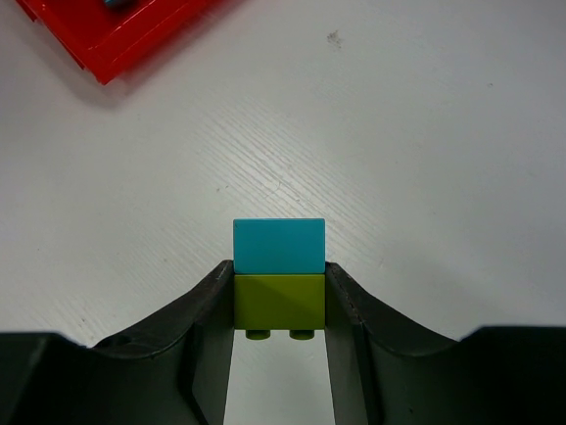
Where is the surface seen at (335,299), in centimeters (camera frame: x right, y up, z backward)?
(1.5, -2.5, -11.0)

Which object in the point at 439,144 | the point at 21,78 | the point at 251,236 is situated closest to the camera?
the point at 251,236

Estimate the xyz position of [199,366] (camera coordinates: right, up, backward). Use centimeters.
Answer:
(-1.9, -3.4, -8.4)

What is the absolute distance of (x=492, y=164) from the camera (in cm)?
29.9

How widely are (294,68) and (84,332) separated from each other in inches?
10.78

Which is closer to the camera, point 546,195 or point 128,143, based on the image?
point 546,195

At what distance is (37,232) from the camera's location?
1.007 ft

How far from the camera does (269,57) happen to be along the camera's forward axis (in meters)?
0.350

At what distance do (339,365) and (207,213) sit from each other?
216 millimetres

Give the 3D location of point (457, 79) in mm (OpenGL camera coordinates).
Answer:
(148, 112, -327)

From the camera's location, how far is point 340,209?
0.295m

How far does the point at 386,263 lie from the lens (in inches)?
10.98

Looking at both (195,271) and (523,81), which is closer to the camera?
(195,271)

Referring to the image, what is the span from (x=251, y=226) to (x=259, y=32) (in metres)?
0.285

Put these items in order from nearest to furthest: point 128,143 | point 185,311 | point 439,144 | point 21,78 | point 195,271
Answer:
point 185,311 → point 195,271 → point 439,144 → point 128,143 → point 21,78

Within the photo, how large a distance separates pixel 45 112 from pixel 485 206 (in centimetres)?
38.3

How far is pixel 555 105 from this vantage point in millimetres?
313

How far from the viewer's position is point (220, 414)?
113 millimetres

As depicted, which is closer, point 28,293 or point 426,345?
point 426,345

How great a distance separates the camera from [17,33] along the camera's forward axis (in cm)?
38.3

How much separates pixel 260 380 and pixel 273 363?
0.014 m

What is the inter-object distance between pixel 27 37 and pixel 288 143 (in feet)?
0.958

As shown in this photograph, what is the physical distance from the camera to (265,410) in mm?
251
